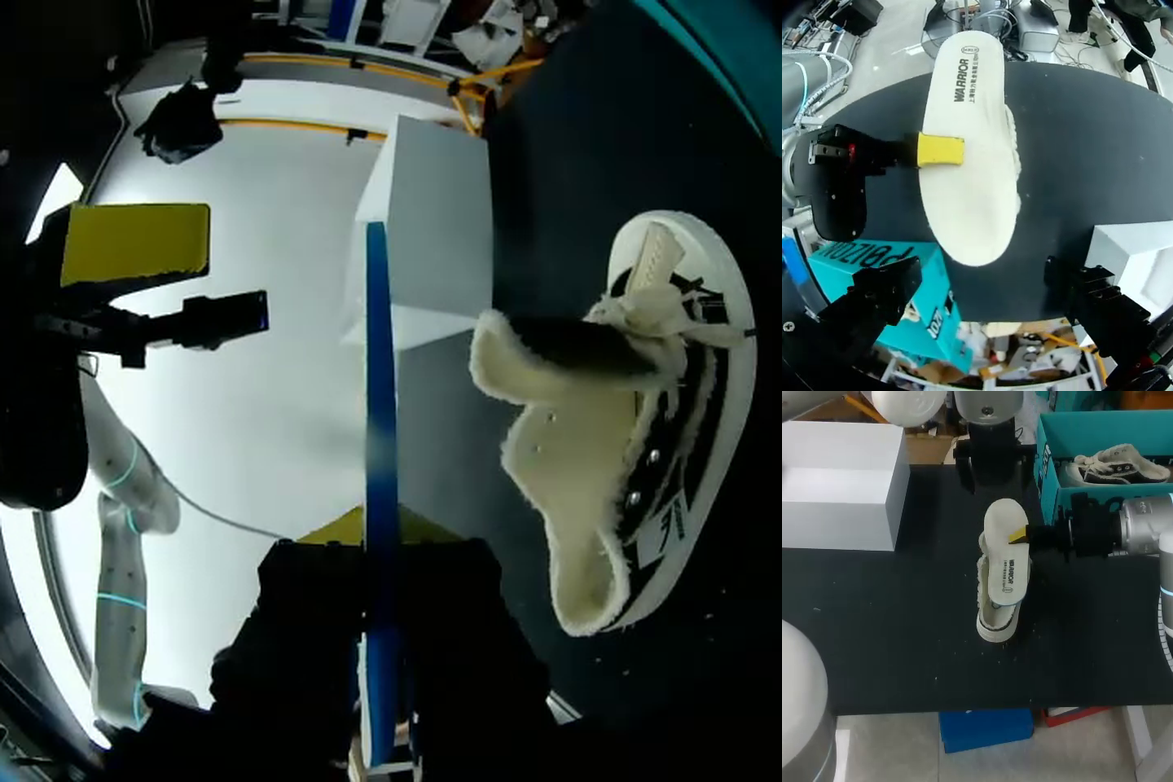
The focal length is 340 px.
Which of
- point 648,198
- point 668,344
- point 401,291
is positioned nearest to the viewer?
point 668,344

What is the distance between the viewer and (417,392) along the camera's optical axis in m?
0.644

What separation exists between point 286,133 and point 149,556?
2.454 m

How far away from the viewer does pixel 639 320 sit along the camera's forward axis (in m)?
0.113

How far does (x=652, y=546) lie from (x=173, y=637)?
2.192 metres

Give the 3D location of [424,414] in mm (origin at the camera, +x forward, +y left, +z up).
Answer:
(606, -59, -41)

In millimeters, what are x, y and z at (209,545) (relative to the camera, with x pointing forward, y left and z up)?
(1387, 876, -751)

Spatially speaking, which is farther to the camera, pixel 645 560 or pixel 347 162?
pixel 347 162

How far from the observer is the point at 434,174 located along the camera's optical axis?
1.242 ft

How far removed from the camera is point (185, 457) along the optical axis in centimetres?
139.0

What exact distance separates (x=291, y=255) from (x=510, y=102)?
1.398 m

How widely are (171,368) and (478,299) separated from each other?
150.1 cm

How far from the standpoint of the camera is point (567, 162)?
0.822ft

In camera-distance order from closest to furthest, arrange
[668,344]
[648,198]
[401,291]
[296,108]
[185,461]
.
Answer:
[668,344] → [648,198] → [401,291] → [185,461] → [296,108]

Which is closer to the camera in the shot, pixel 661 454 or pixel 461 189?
pixel 661 454

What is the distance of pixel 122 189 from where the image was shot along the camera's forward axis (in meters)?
1.288

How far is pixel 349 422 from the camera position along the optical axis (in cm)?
158.7

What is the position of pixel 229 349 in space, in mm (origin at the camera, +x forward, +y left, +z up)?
(1458, 745, 191)

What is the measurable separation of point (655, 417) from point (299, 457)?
1.541 metres

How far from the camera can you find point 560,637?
0.212 metres

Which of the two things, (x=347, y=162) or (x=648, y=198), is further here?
(x=347, y=162)

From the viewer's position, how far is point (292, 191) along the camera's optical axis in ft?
5.052

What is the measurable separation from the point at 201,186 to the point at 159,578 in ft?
6.863
